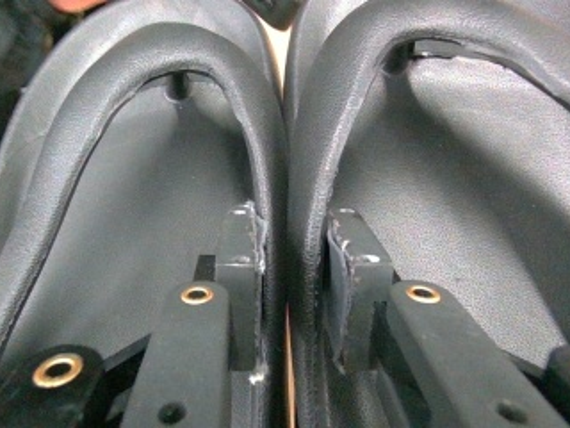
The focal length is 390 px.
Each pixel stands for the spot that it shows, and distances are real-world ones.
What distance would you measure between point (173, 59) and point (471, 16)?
8.4 cm

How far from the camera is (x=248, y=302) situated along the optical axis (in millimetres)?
78

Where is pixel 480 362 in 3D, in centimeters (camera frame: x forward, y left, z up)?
(5.7, -2.8, -2.1)

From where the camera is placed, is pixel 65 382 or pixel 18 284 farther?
pixel 18 284

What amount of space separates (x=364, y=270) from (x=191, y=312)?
3.4 centimetres

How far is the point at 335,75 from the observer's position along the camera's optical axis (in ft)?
0.34

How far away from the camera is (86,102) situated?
0.12 m

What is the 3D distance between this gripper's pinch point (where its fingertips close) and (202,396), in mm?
66

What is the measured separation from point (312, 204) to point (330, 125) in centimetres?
2.1

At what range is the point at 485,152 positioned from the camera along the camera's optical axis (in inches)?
6.35

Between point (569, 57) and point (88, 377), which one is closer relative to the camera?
point (88, 377)

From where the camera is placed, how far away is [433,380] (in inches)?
2.20

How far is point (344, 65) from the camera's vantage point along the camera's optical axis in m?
0.10

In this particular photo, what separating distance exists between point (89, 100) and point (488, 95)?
6.07 inches

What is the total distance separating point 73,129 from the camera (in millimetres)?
120

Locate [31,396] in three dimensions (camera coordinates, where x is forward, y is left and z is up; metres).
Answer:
(0.051, 0.035, -0.025)

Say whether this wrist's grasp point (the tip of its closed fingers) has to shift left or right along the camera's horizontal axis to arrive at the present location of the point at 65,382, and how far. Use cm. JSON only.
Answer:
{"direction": "left", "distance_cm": 3.2}

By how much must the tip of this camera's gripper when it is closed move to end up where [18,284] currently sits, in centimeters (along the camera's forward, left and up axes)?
(0.6, 8.7, -1.4)

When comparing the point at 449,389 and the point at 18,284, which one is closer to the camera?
the point at 449,389

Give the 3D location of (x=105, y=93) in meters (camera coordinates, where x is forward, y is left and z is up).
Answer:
(0.121, 0.058, 0.039)

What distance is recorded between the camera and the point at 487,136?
162 millimetres

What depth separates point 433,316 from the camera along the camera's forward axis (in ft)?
0.22
